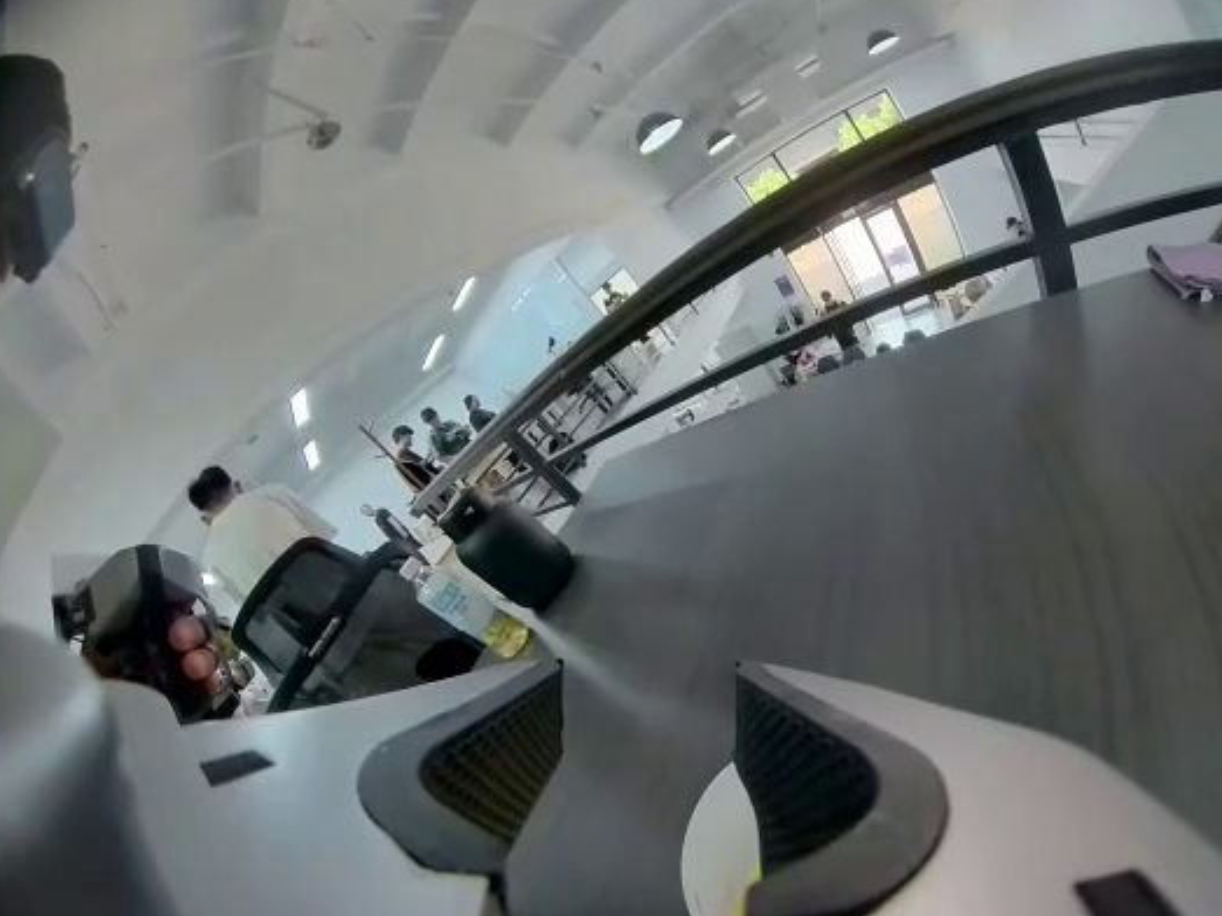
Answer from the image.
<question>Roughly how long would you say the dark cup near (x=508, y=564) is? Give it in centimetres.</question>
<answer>22.6 cm, roughly.</answer>
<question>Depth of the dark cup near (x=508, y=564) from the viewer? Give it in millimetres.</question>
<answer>Its depth is about 537 mm.</answer>
